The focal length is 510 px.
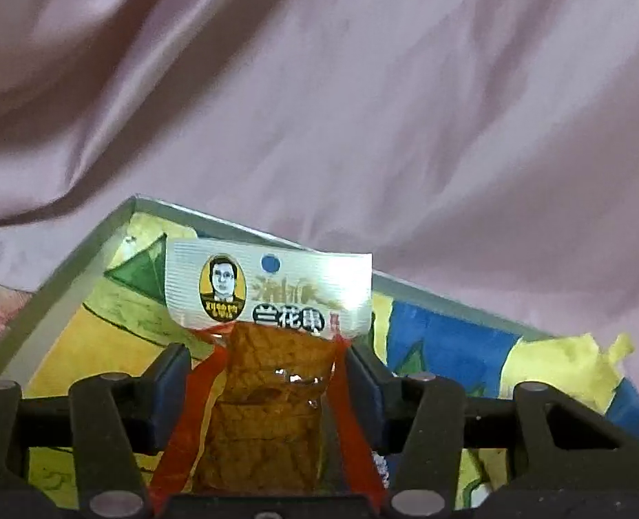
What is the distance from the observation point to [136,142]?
13.05 inches

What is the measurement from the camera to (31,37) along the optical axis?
0.626ft

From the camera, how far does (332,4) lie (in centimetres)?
34.2

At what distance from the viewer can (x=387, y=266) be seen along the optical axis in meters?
0.418

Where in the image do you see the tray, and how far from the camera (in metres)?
(57, 293), 0.205 metres

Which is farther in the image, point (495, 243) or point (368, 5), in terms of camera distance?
point (495, 243)

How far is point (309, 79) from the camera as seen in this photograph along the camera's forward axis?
1.176 feet

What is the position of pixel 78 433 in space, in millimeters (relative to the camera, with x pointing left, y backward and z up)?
(38, -74, -29)

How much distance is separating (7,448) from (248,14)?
0.333 meters

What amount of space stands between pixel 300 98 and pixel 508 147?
15.8 cm

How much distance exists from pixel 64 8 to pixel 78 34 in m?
0.016

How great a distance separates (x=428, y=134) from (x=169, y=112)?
0.188 m

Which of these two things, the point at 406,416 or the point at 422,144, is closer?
the point at 406,416

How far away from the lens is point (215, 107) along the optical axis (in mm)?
356

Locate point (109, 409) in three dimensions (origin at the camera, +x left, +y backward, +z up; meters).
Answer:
(0.037, -0.084, -0.027)

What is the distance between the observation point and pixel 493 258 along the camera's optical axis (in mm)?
424

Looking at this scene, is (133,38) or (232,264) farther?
(133,38)

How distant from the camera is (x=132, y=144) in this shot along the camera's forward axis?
1.081ft
